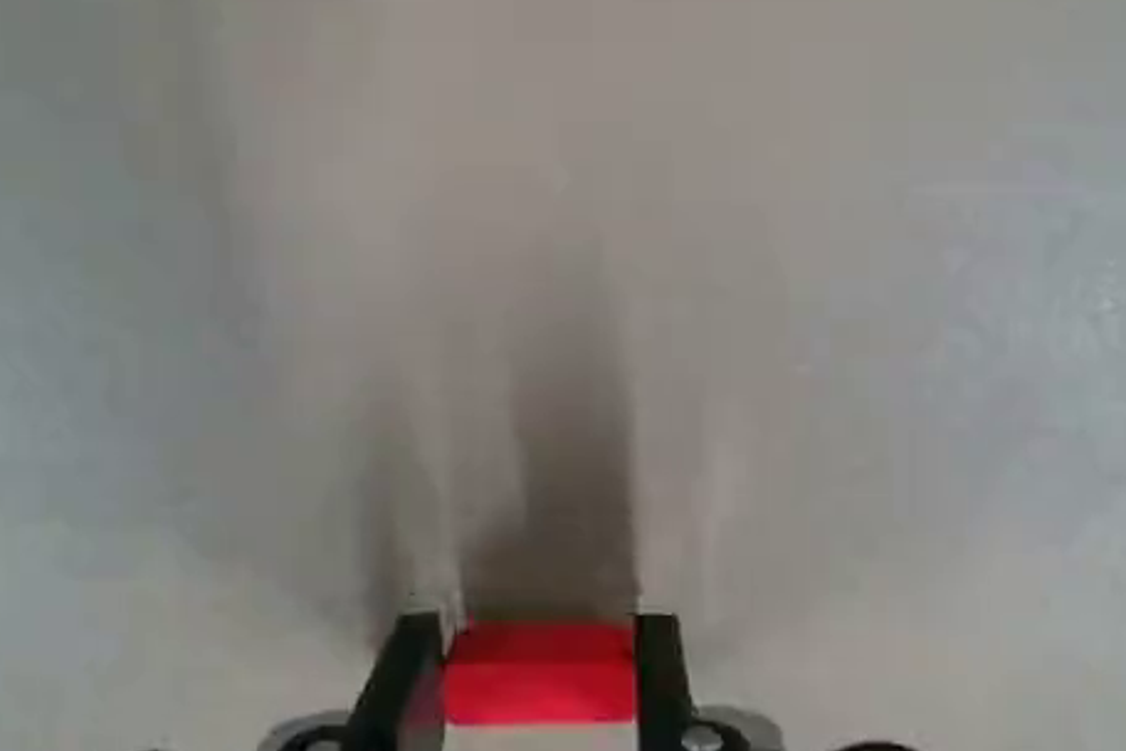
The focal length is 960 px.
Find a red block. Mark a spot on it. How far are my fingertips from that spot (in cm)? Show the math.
Where the fingertips would meet: at (543, 658), depth ~ 15.6 cm
Red block: at (539, 675), depth ~ 15.2 cm
Ahead = object depth - fingertip depth = 15.2 - 15.6 = -0.4 cm
Right of the fingertips ~ 0.0 cm
Down from the fingertips ~ 0.1 cm
Straight-line distance = sqrt(ahead**2 + right**2 + down**2) = sqrt((-0.4)**2 + 0.0**2 + 0.1**2) = 0.4 cm
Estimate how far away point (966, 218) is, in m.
0.151
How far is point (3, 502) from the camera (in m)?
0.164
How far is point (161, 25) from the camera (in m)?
0.147
